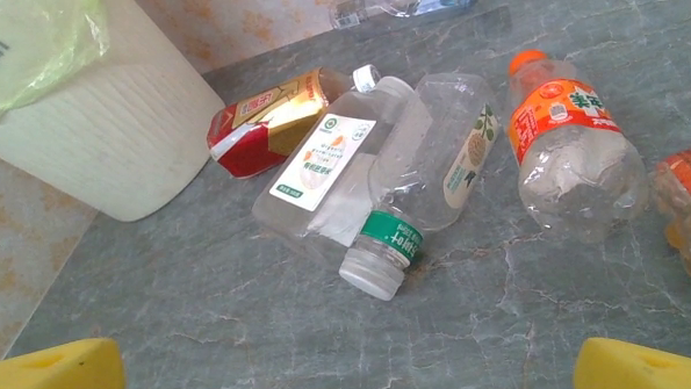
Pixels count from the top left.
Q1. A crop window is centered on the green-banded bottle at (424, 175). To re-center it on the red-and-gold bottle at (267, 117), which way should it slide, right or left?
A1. Left

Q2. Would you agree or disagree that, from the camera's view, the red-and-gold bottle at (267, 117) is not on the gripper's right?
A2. Agree

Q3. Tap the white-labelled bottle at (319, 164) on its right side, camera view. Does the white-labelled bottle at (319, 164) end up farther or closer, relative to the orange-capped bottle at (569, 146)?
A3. Farther

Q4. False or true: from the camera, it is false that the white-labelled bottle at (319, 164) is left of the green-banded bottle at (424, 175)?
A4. False

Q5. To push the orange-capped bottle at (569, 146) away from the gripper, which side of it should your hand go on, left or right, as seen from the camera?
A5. Left

